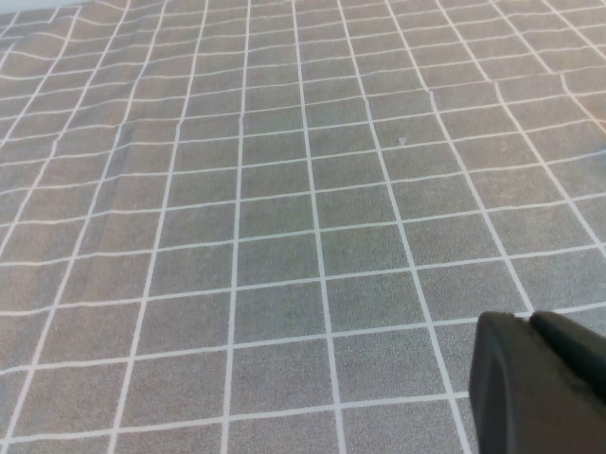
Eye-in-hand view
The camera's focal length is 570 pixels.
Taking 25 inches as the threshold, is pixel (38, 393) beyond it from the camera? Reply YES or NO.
NO
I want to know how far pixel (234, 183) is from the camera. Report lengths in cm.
40.9 centimeters
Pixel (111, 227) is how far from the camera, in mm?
384 millimeters
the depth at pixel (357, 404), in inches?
10.5 inches
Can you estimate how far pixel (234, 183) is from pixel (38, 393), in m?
0.187 meters
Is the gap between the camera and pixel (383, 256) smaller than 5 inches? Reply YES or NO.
NO
